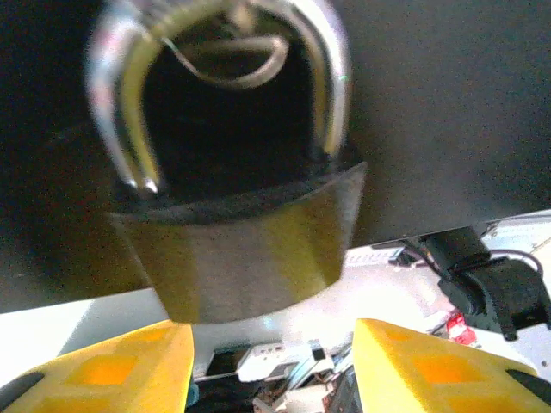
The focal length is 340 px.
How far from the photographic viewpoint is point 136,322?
19.09 inches

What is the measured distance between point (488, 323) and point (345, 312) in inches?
12.32

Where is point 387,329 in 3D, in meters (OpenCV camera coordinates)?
(0.028, 0.029, 0.081)

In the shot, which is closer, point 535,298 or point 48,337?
point 535,298

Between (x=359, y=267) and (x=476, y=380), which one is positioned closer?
(x=476, y=380)

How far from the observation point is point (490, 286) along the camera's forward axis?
35.9 cm

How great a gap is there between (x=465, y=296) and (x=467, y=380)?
1.176 ft

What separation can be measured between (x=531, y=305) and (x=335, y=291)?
26.4 cm

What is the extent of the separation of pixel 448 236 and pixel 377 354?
404 millimetres

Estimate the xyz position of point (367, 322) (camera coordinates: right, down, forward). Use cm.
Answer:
(2.4, 2.8, 8.3)

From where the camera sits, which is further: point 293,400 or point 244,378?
point 293,400

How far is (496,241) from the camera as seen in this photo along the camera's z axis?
0.561m

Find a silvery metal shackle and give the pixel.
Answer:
(337, 82)

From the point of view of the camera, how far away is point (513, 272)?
0.367m

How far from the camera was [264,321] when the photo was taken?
58.3 cm

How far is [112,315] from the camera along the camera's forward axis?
45.4 cm

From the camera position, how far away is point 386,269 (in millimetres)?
537

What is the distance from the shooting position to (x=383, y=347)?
72 millimetres
